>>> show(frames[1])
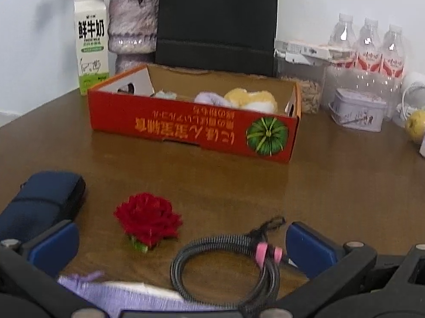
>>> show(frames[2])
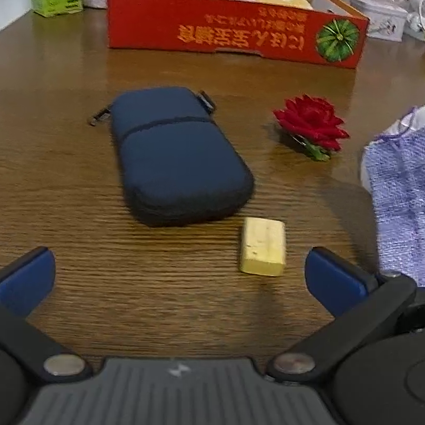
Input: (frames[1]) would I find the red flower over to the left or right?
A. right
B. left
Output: B
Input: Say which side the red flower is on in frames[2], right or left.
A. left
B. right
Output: B
